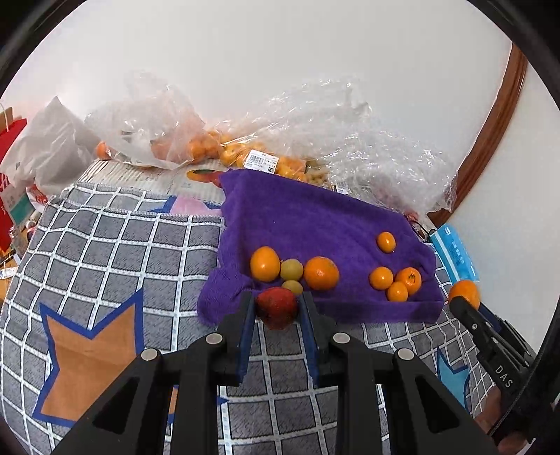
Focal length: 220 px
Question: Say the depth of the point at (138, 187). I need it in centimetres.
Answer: 25.9

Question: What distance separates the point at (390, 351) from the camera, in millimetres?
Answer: 214

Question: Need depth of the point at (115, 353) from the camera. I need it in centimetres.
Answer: 12.7

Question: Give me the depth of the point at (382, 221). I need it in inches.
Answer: 15.0

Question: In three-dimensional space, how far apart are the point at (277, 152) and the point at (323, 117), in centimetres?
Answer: 11.4

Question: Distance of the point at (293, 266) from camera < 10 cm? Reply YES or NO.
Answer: NO.

